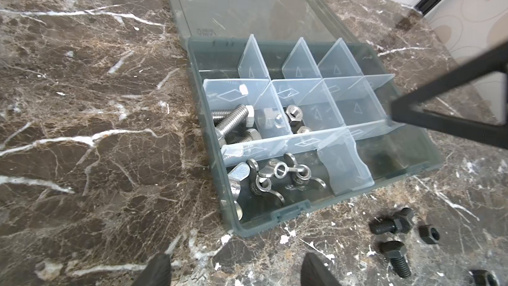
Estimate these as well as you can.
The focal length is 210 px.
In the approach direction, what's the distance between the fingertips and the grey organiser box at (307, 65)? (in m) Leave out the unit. 0.222
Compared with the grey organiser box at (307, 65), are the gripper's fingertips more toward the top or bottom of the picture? bottom
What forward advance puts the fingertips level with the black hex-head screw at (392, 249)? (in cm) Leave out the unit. 10.0
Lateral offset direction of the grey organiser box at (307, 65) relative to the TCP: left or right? right
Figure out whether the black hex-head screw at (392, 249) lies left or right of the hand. right
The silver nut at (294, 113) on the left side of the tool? no
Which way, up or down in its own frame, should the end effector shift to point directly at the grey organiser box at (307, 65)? up
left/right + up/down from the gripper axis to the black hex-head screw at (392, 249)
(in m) 0.178 to the right, 0.117 down
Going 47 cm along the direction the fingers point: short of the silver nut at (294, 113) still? no
